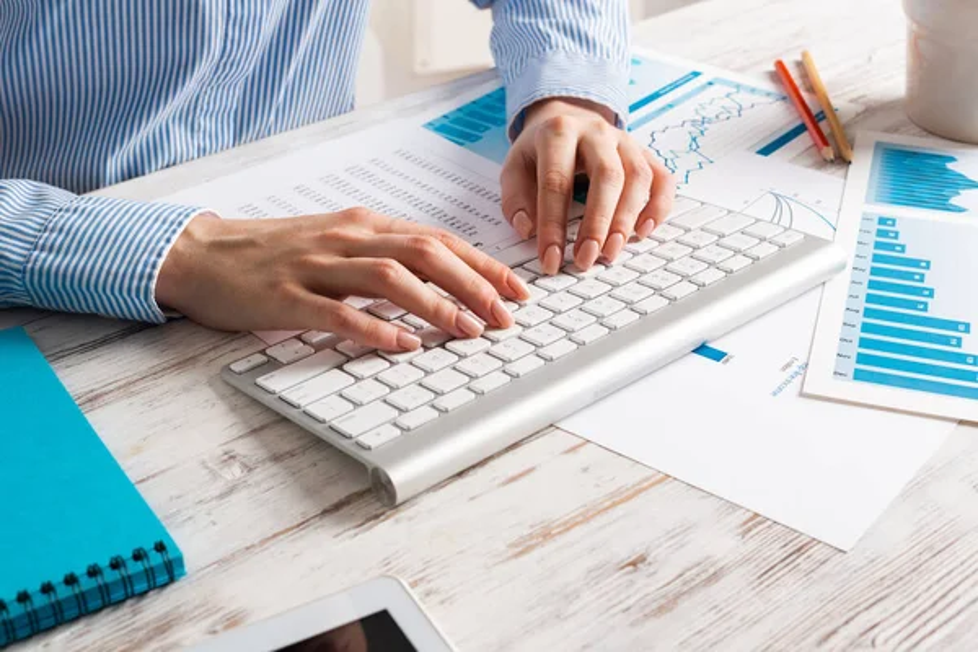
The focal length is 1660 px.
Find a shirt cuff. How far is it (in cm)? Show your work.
Location: (105, 256)
Endpoints: (25, 286), (204, 211)
Size in the image = sqrt((204 - 25)^2 + (286 - 211)^2) = 194 px
True size: about 9.1 cm
Distance = focal length * true size / size in the image = 1660 * 9.1 / 194 = 77.9 cm
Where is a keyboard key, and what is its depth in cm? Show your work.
Location: (300, 370)
Endpoints: (259, 387), (343, 356)
Size in the image = sqrt((343 - 259)^2 + (387 - 356)^2) = 90 px
True size: about 3.8 cm
Distance = focal length * true size / size in the image = 1660 * 3.8 / 90 = 70.1 cm
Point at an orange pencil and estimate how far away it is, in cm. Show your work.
Location: (804, 111)
Endpoints: (776, 61), (832, 160)
Size in the image = sqrt((832 - 776)^2 + (160 - 61)^2) = 114 px
True size: about 6.4 cm
Distance = focal length * true size / size in the image = 1660 * 6.4 / 114 = 93.2 cm
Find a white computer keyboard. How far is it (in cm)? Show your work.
Location: (522, 349)
Endpoints: (292, 418), (820, 242)
Size in the image = sqrt((820 - 292)^2 + (418 - 242)^2) = 557 px
True size: about 24.3 cm
Distance = focal length * true size / size in the image = 1660 * 24.3 / 557 = 72.4 cm
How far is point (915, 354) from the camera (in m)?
0.737
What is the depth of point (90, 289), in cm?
76.5
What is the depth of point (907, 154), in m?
0.929
